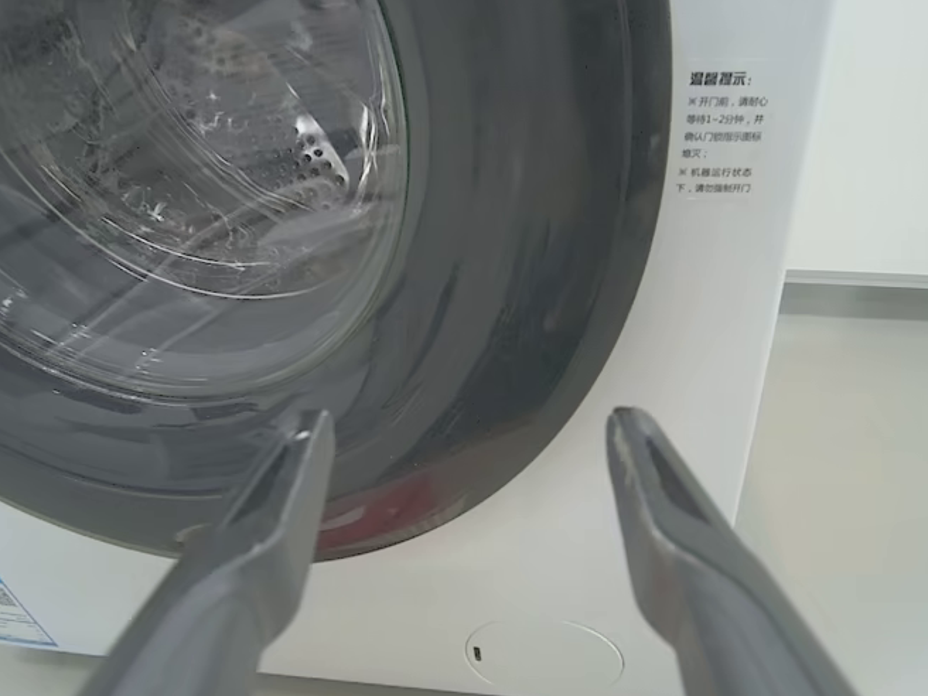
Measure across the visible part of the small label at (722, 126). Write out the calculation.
Real size ≈ 5.1 cm
Opposite edges: (716, 197), (728, 65)
Apparent size = √((728 - 716)² + (197 - 65)²) = 133 px
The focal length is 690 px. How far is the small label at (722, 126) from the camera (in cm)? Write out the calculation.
Depth = focal length · real size / apparent size = 690 · 5.1 / 133 = 26.5 cm
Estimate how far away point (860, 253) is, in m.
0.898
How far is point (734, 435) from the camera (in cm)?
37.2
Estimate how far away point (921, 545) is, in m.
0.681
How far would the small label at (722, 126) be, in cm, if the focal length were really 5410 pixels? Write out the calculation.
Depth = focal length · real size / apparent size = 5410 · 5.1 / 133 = 207.5 cm
